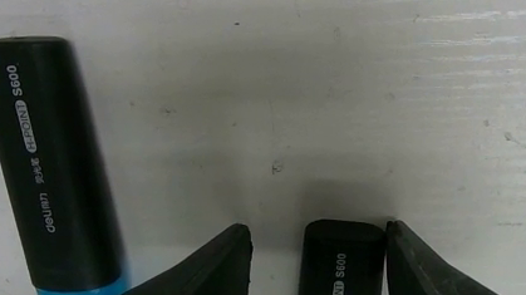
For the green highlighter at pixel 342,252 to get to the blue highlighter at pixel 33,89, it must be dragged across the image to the left.
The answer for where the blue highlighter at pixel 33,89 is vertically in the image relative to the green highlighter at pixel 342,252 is up.
